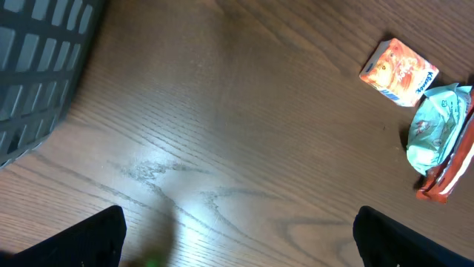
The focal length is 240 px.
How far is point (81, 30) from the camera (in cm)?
22.0
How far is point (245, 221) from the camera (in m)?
0.339
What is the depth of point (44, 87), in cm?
19.4
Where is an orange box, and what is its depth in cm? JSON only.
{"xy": [398, 73], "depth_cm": 28.3}
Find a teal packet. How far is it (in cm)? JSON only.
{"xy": [441, 113], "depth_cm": 29.7}
